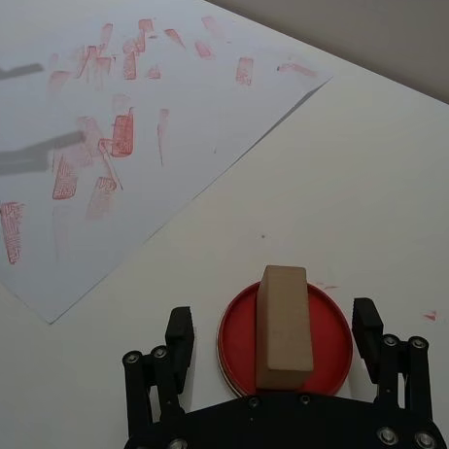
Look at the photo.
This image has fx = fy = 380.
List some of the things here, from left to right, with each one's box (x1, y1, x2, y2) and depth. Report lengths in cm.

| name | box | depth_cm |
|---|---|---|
| red round ink pad | [217, 282, 353, 396] | 17.7 |
| wooden block | [256, 265, 314, 390] | 16.5 |

